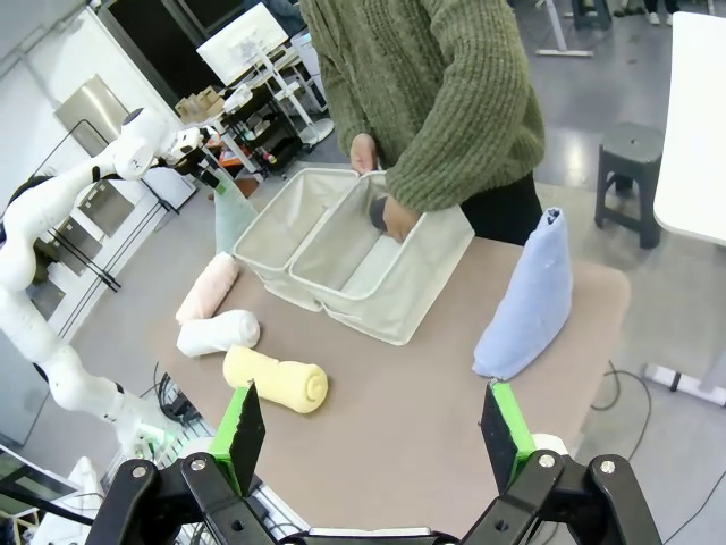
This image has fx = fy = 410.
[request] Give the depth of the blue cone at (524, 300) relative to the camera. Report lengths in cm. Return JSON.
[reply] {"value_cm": 53}
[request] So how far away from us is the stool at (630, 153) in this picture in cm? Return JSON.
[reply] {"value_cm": 133}
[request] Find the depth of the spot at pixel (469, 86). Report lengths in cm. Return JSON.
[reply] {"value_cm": 52}
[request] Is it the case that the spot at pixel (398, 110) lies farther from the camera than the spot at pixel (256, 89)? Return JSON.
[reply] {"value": false}
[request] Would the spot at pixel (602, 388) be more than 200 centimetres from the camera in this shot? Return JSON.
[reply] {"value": false}
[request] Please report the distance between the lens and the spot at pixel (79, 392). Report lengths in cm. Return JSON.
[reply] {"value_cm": 85}
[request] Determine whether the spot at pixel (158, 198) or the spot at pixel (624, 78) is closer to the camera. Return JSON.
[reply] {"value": "spot at pixel (624, 78)"}
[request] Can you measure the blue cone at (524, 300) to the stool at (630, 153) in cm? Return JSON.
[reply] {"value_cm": 126}
